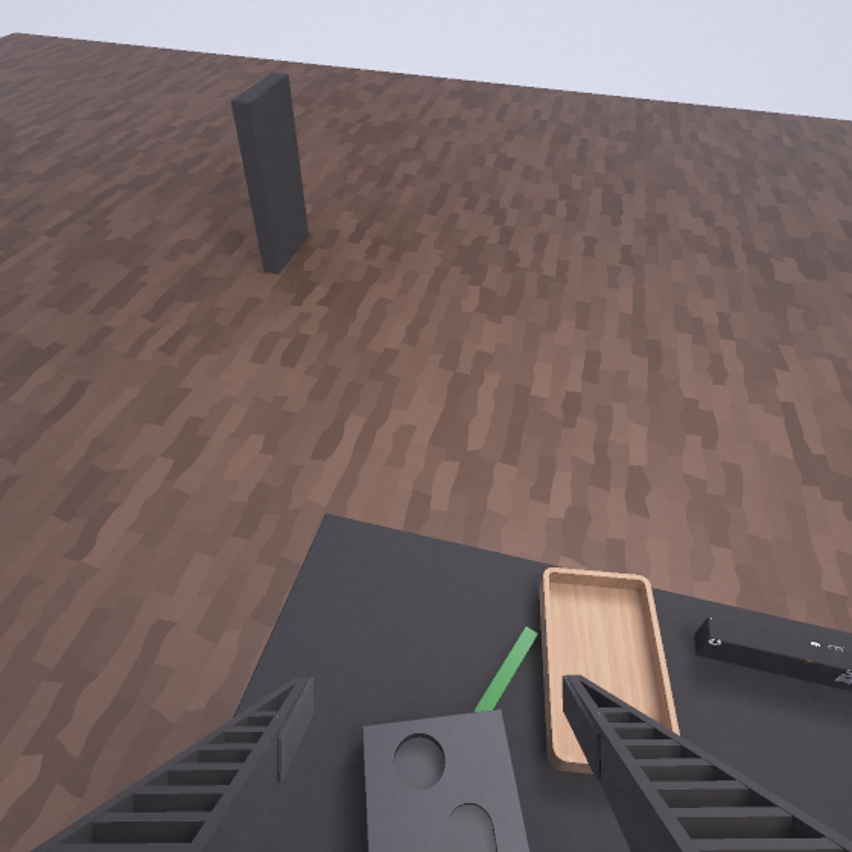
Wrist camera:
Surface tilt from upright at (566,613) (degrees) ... 90
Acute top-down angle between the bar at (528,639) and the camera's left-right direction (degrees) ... 55
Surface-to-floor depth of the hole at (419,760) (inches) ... 0.4
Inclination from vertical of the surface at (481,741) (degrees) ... 90
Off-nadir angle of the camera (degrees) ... 44
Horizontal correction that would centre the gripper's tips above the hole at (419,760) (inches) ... 2.4
